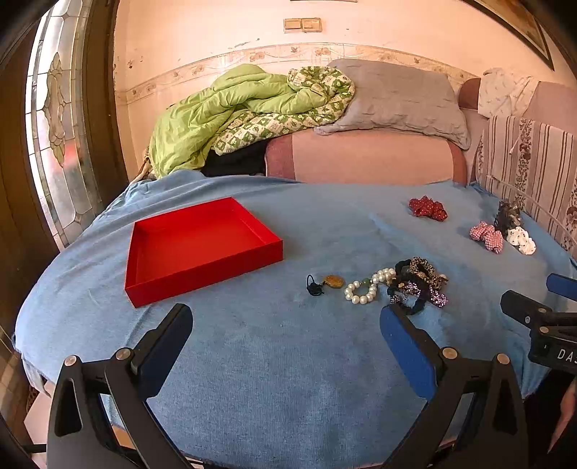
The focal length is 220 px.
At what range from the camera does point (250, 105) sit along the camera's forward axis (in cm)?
70.5

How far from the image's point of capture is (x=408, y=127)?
2.122 ft

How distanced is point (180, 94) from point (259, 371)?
1204 millimetres

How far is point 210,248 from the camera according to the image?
37.3 centimetres

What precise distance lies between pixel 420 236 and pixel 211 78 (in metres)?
1.08

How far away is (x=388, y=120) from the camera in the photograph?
2.095ft

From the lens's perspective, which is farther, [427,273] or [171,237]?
[171,237]

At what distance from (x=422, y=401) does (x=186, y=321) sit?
20.0cm

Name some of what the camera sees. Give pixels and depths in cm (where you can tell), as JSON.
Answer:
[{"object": "green quilt", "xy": [224, 115], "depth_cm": 71.6}, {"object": "empty red tray", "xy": [202, 245], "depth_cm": 37.8}, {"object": "blue cloth", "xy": [289, 361], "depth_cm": 18.8}, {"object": "pearl bracelet", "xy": [366, 287]}, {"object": "dark cord", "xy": [315, 289]}]

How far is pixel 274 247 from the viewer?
1.056ft

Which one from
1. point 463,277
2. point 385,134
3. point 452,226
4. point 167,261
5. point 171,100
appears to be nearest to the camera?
point 463,277

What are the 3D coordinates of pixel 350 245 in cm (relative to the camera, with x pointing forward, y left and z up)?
(36.6, -10.9, -0.7)

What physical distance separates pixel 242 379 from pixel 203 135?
2.528ft

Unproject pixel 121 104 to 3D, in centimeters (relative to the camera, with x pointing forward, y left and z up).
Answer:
(80.4, 93.5, 77.1)

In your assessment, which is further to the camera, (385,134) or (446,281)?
(385,134)

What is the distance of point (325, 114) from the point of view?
2.175ft

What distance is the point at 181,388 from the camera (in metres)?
0.16

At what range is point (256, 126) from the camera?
693 mm
